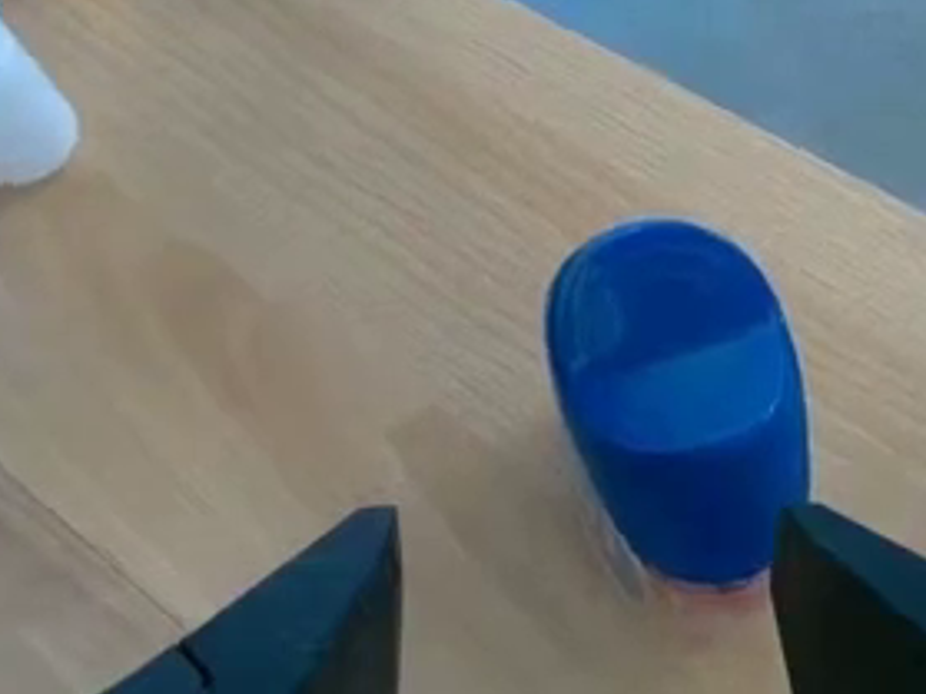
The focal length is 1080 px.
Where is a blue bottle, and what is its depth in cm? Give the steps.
Position in the image: (668, 333)
Endpoints: (626, 223), (745, 583)
Size in the image = √((745 − 626)² + (583 − 223)²) = 379 px
Real size ≈ 6.5 cm
Distance from the camera = focal length × real size ÷ size in the image = 1080 × 6.5 ÷ 379 = 18.5 cm
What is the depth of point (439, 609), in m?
0.256
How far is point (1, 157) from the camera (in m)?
0.311
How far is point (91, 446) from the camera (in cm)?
28.3
